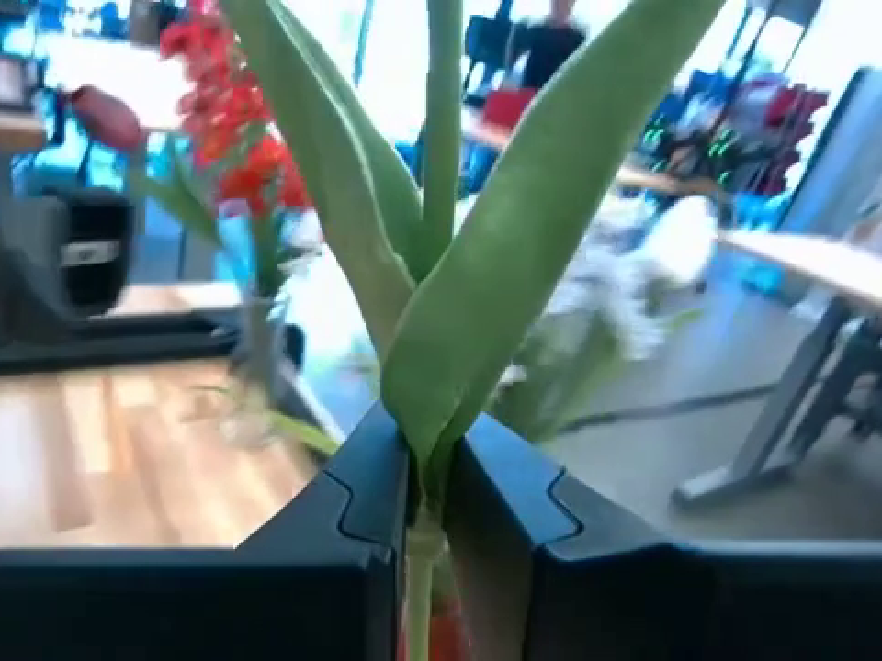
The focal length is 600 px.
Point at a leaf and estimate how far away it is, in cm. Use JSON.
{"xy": [476, 303], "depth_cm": 7.9}
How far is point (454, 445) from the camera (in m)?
0.088
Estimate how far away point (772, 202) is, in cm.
405.8
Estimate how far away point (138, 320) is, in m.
0.645
